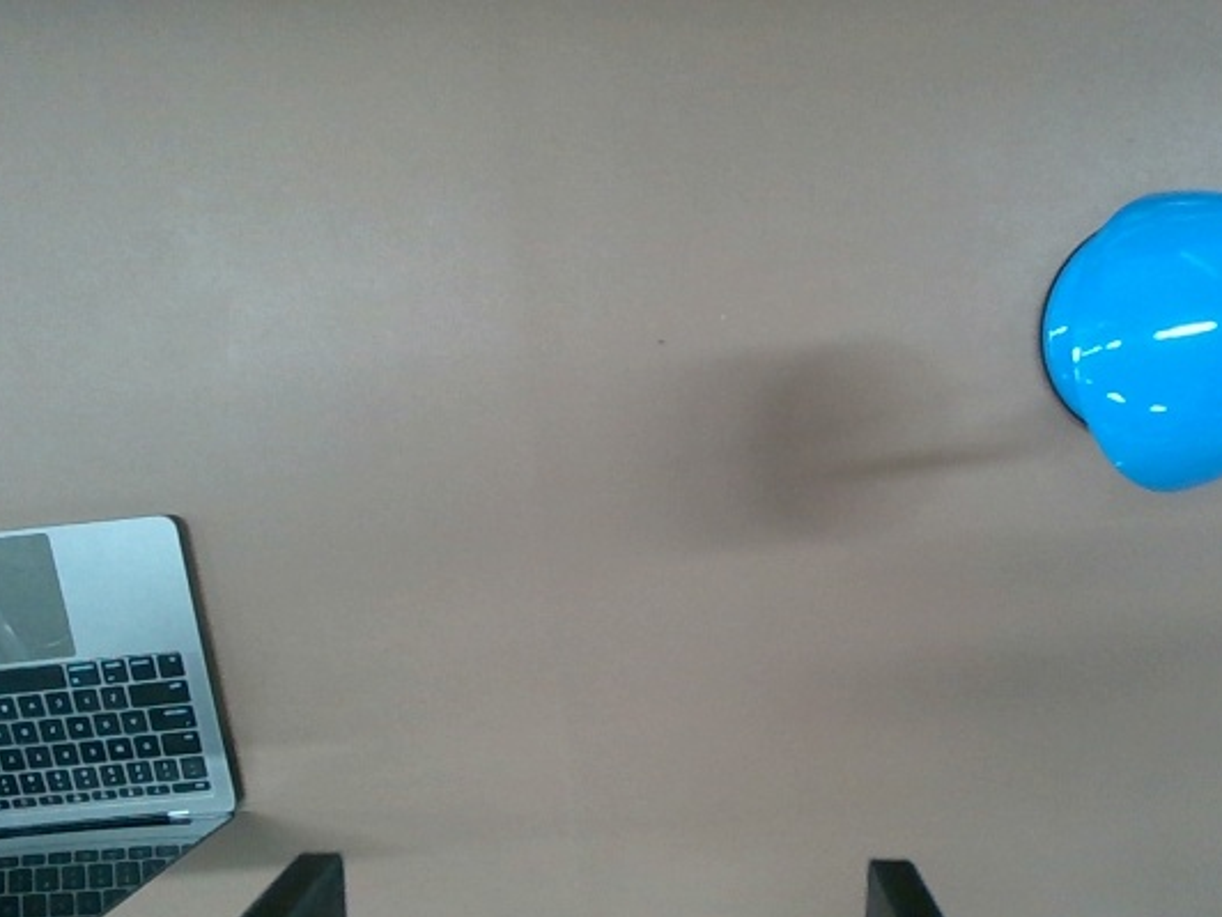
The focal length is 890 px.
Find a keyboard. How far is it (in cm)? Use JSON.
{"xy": [93, 729], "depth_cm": 60.2}
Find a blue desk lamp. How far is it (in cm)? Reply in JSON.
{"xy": [1209, 320], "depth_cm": 31.8}
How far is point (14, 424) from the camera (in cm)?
57.2
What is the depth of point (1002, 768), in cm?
62.3
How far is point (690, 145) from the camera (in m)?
0.545
